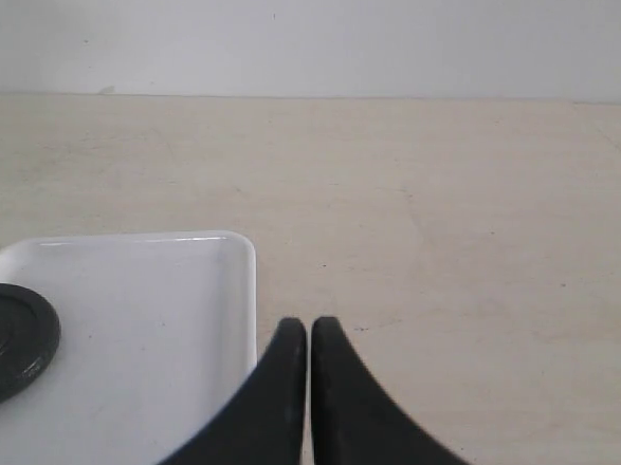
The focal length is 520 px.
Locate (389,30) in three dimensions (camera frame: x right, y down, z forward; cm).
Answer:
(9.2, -23.5, 60.0)

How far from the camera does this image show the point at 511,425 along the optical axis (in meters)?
0.30

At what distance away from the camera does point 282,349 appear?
0.10m

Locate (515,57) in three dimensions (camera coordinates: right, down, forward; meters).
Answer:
(0.248, -0.212, 0.625)

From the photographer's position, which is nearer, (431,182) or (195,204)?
(195,204)

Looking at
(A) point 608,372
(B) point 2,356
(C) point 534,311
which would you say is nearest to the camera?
(B) point 2,356

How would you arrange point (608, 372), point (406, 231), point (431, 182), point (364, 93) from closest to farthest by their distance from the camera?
point (608, 372) → point (406, 231) → point (431, 182) → point (364, 93)

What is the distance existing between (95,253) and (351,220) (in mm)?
207

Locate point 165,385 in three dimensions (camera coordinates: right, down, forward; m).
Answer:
(-0.085, 0.090, 0.313)

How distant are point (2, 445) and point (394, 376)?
0.712 feet

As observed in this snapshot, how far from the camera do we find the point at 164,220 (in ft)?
1.45

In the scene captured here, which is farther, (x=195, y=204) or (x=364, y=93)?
(x=364, y=93)

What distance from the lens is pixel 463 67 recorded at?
0.63 meters

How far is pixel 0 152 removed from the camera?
525 mm

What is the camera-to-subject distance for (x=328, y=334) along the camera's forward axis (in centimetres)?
10.7

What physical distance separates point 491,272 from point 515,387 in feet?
0.34

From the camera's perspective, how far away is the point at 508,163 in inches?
21.04

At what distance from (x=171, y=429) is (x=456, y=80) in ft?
1.73

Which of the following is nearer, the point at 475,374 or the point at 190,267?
the point at 475,374

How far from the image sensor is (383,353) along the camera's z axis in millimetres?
335

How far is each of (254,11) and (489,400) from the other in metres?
0.48

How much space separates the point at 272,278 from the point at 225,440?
1.041 feet

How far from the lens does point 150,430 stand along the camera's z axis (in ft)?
0.95
